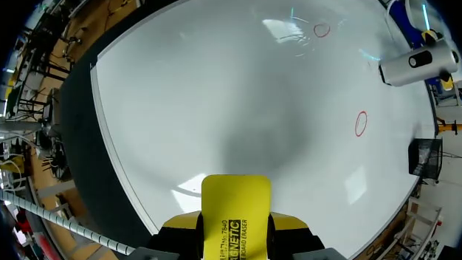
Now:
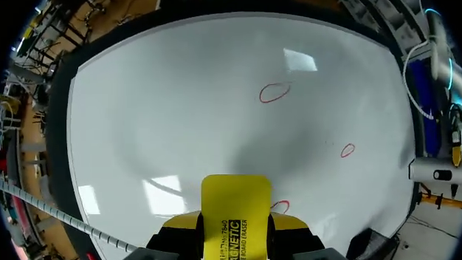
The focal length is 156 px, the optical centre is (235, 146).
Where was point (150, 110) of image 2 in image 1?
[227, 52]
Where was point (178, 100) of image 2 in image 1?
[254, 39]
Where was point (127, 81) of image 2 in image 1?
[183, 37]
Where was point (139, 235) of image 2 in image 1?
hidden
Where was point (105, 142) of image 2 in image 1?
[172, 101]
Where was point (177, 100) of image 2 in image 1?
[253, 40]
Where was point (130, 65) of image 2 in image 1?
[180, 25]
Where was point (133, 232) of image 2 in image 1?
hidden
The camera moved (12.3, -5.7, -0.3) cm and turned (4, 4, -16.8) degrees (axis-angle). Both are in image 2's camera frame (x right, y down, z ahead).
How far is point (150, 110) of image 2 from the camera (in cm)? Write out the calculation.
In image 1: (227, 52)
Lens distortion: too large to triangulate
Estimated depth ≈ 18.1 cm
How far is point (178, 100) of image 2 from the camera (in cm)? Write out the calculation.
In image 1: (254, 39)
Lens distortion: too large to triangulate
Estimated depth ≈ 18.4 cm
